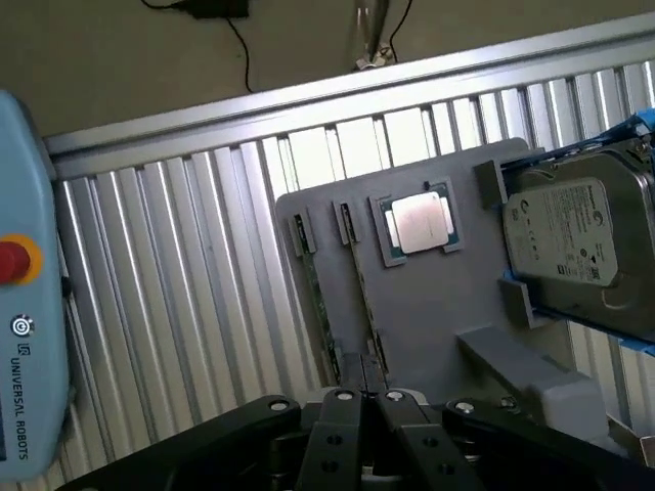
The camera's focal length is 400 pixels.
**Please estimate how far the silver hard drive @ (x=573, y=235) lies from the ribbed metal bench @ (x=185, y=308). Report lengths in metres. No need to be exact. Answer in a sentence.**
The vector from the silver hard drive @ (x=573, y=235) to the ribbed metal bench @ (x=185, y=308) has a length of 0.29 metres.

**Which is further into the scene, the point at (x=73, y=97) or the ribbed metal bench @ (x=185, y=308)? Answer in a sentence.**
Depth comparison of the point at (x=73, y=97) and the ribbed metal bench @ (x=185, y=308): the farther is the point at (x=73, y=97).

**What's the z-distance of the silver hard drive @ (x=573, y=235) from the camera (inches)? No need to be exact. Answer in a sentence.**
From the lens, the silver hard drive @ (x=573, y=235) is about 9 inches away.

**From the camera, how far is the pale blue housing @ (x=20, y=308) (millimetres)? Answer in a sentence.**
From the viewpoint of this photo, the pale blue housing @ (x=20, y=308) is 292 millimetres away.

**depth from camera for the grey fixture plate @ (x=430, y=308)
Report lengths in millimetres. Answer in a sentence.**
The camera sees the grey fixture plate @ (x=430, y=308) at a depth of 325 millimetres.

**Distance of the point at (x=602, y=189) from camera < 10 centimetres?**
No.

